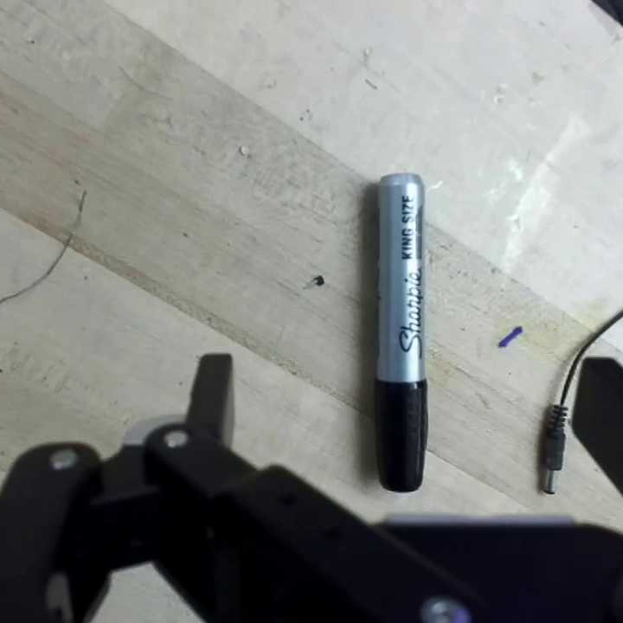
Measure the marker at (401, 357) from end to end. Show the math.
Actual size ≈ 14.0 cm
Edges: (401, 173), (401, 491)
Size in the image = 491 - 173 = 318 px
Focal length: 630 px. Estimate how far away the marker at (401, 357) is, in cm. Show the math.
Distance = focal length × actual size / size in the image = 630 × 14.0 / 318 = 27.7 cm
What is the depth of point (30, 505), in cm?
9.4
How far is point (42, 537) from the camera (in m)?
0.088
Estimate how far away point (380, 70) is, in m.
0.283
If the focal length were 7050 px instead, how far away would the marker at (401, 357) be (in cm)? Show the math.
Distance = focal length × actual size / size in the image = 7050 × 14.0 / 318 = 310.4 cm
